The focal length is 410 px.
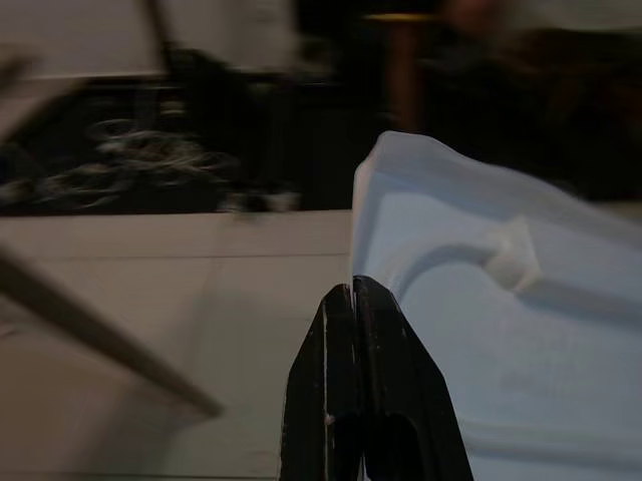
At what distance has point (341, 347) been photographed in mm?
77

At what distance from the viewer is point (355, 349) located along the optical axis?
0.251 ft

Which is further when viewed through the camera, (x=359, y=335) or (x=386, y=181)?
(x=386, y=181)

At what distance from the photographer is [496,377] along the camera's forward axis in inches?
4.90

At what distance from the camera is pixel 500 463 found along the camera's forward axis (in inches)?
4.25

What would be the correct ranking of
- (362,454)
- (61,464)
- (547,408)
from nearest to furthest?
(362,454) → (547,408) → (61,464)

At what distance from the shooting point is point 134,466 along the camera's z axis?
798mm

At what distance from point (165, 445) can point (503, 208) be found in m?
0.881

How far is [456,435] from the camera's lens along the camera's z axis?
6.4 centimetres

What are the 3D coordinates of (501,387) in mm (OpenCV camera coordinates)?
(55, 47, 123)

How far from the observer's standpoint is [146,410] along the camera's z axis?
2.816 feet

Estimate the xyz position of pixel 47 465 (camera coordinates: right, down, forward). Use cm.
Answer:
(-54.0, 46.0, 80.6)

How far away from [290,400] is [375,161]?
0.322 ft

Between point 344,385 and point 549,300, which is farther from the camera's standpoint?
point 549,300

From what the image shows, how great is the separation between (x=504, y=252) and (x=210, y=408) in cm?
84.4

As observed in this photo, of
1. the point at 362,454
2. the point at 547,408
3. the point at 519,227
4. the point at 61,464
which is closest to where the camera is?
the point at 362,454

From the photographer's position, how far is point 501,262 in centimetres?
14.4

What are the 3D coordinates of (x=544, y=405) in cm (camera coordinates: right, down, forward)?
(6.6, 5.1, 12.0)

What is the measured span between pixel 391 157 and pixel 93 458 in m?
0.939

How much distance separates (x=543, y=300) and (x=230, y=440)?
0.822m

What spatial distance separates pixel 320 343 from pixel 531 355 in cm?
8.9

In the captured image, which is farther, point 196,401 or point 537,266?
point 196,401

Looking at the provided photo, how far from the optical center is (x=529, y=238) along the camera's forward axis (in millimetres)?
150
